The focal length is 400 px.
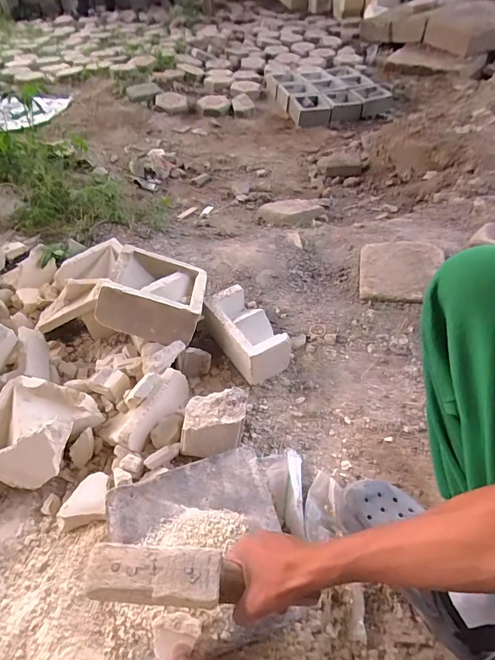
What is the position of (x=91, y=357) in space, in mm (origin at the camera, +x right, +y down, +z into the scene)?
(-360, 63, 921)

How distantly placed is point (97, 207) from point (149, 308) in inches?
27.28

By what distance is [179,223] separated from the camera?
155.1 cm

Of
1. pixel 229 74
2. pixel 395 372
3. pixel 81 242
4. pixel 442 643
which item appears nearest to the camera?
pixel 442 643

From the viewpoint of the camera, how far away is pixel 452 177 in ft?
4.850

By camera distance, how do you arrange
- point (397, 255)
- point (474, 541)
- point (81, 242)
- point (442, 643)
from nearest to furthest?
point (474, 541)
point (442, 643)
point (397, 255)
point (81, 242)

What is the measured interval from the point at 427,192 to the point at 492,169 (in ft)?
0.717

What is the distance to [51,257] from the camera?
104.2cm

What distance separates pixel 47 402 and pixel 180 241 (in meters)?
0.641

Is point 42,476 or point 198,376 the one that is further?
point 198,376

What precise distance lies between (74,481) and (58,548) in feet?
0.421

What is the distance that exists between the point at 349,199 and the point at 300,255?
681 mm

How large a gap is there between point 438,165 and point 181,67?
1.705m

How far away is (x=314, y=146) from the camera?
2108mm

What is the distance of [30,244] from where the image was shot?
121.1cm

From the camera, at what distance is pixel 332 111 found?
2266mm

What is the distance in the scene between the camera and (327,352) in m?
0.877

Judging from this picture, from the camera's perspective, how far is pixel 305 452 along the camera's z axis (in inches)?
28.70

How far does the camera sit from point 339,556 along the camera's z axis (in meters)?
0.390

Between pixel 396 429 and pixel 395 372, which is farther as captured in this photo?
pixel 395 372

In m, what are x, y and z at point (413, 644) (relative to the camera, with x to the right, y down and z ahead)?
(0.219, 0.417, 0.527)

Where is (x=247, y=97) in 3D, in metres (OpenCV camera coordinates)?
(0.002, -1.355, 2.320)

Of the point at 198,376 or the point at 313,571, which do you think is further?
the point at 198,376
